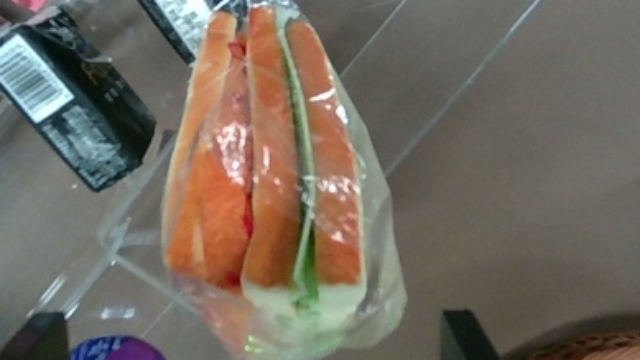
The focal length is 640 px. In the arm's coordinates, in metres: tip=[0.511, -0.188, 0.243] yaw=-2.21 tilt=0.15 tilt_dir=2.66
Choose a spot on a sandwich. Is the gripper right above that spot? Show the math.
Sandwich: at (268, 181)
Spot straight below the gripper: (260, 309)
Error right in the image ≈ 0.003 m
Error up in the image ≈ 0.030 m
Image right, in the arm's axes = (cos(yaw), sin(yaw)) = (cos(-2.21), sin(-2.21)) = (-0.597, -0.803)
Image up, in the arm's axes = (-sin(yaw), cos(yaw)) = (0.803, -0.597)
Move = error right × image right + error up × image up = 0.003 × (-0.597, -0.803) + 0.030 × (0.803, -0.597) = (0.022, -0.020) m
Target = tip + move = (0.511, -0.188) + (0.022, -0.020) = (0.533, -0.208) m
Distance to move = √(0.022² + (-0.020)²) = 0.030 m
Lined up (within 0.02 m)? 0.030 ≥ 0.02, so no
